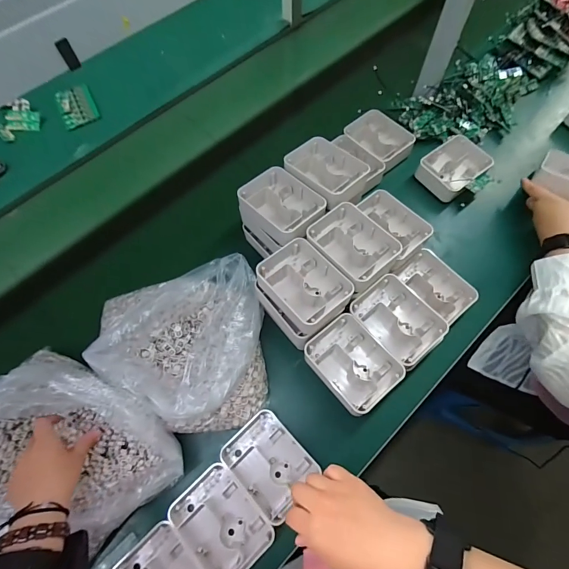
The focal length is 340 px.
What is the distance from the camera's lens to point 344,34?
1.043 metres

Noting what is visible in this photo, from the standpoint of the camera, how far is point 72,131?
0.808 m

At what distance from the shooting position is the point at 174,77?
93.0cm

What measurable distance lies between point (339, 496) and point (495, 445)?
3.434 ft

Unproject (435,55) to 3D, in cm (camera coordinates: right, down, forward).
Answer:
(31.2, -47.3, 70.7)

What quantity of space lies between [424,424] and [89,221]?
121.7 centimetres

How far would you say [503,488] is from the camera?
105.6cm

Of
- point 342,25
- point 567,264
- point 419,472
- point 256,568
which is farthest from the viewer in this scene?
point 419,472

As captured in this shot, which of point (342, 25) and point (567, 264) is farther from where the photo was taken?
point (342, 25)

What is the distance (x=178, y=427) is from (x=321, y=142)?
0.537 m

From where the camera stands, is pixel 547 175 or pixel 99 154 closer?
pixel 547 175

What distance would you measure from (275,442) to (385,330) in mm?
250

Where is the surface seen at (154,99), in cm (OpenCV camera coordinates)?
(-34.4, -49.0, 90.4)

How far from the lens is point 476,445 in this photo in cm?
112.1

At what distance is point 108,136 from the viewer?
32.28 inches

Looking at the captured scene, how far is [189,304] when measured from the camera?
22.80 inches

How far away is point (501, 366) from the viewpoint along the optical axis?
0.727 meters

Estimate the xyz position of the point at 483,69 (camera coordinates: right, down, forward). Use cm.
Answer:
(46.5, -50.2, 79.9)

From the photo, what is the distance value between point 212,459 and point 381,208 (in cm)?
51.9

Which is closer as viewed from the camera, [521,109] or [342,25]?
[521,109]

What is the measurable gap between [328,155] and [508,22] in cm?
70.0

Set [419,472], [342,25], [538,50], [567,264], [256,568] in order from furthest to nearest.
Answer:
[419,472] → [342,25] → [538,50] → [567,264] → [256,568]

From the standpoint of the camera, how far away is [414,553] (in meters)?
0.272
